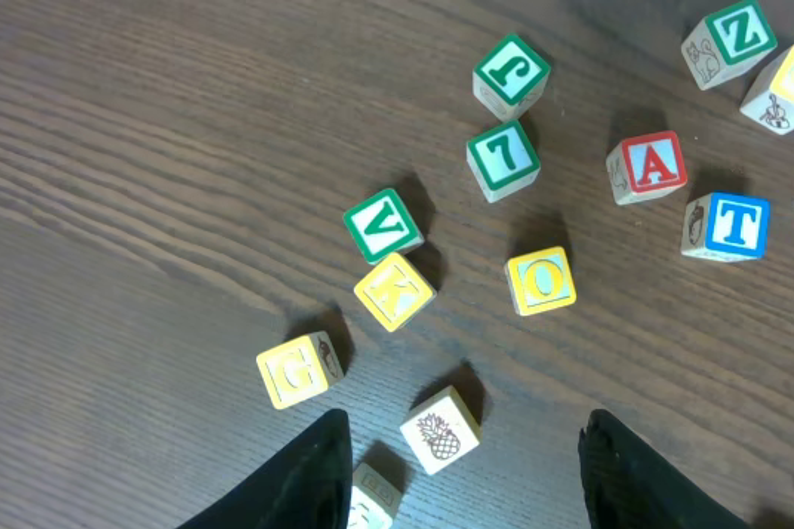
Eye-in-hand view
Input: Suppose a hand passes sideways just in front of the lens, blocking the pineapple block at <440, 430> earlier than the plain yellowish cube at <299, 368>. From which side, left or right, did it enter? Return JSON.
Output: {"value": "right"}
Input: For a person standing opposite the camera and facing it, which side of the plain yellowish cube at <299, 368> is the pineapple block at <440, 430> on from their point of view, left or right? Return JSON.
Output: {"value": "left"}
